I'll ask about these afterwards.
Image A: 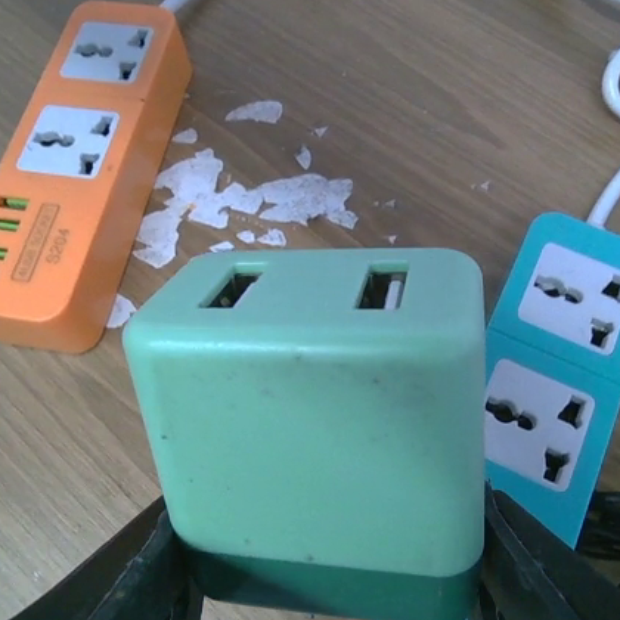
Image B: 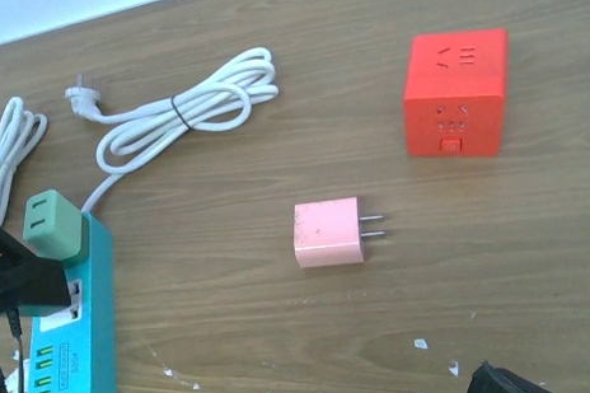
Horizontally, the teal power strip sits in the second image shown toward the left.
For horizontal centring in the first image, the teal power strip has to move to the left.
